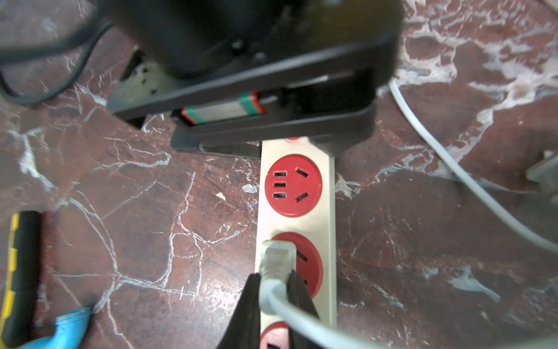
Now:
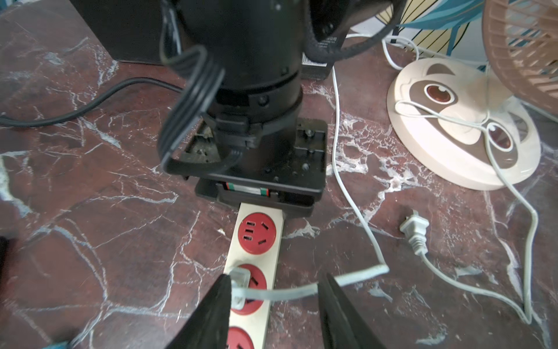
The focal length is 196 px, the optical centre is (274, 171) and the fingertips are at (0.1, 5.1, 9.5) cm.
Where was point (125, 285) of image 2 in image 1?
[130, 257]
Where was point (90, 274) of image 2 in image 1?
[101, 245]
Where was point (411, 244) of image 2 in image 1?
[556, 204]
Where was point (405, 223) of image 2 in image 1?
[543, 165]
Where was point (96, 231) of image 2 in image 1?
[101, 202]
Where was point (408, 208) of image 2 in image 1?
[550, 135]
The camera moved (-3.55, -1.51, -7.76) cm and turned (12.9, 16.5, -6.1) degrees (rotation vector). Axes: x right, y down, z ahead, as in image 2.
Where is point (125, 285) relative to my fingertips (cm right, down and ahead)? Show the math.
Same point in image 1: (130, 257)
Lens distortion: small
With the camera's turn undone = (130, 257) rotated by (-12.9, -16.5, 6.1) degrees = (-43, 335)
Disparity in x = -43 - 125 = -168 px
Pixels from centre = -43 - 274 = -317 px
Depth = (focal length * move right - pixels from centre * move ahead) / disparity = (196 * (-3.55) - (-317) * (-7.76)) / (-168) = (-695.8 - 2459.92) / (-168) = -3155.72 / (-168) = 18.8 cm
Right of the camera ≈ -14.4 cm
Down from the camera ≈ 10.2 cm
From the fingertips = (right, down, depth) - fingertips = (-14.4, 10.2, 18.8) - (0.1, 5.1, 9.5) = (-14.5, 5.1, 9.3) cm
Between the fingers? no
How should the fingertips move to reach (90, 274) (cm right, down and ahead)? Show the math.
Same point in image 1: (101, 245)
Lens distortion: small
With the camera's turn undone = (101, 245) rotated by (-12.9, -16.5, 6.1) degrees = (-101, 316)
Disparity in x = -101 - 90 = -191 px
Pixels from centre = -101 - 274 = -375 px
Depth = (focal length * move right - pixels from centre * move ahead) / disparity = (196 * (-3.55) - (-375) * (-7.76)) / (-191) = (-695.8 - 2910) / (-191) = -3605.8 / (-191) = 18.9 cm
Right of the camera ≈ -17.8 cm
Down from the camera ≈ 9.3 cm
From the fingertips = (right, down, depth) - fingertips = (-17.8, 9.3, 18.9) - (0.1, 5.1, 9.5) = (-17.9, 4.2, 9.4) cm
Between the fingers? no
